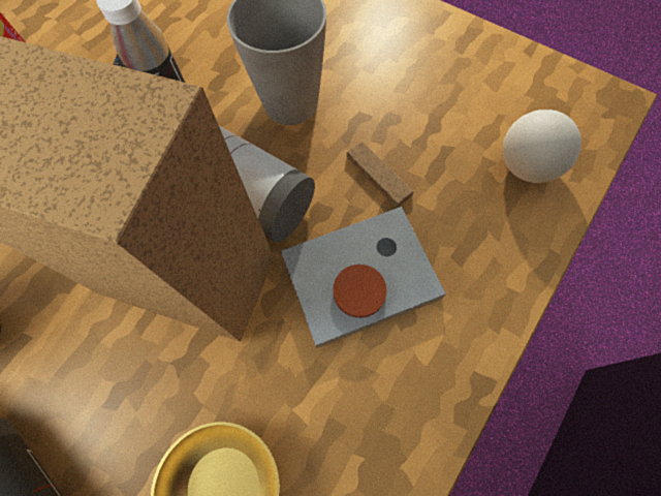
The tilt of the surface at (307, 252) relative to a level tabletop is 0 deg.
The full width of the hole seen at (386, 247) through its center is 1.9 cm.
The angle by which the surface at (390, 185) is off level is 1 deg.
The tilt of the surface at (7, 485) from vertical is 46 deg.
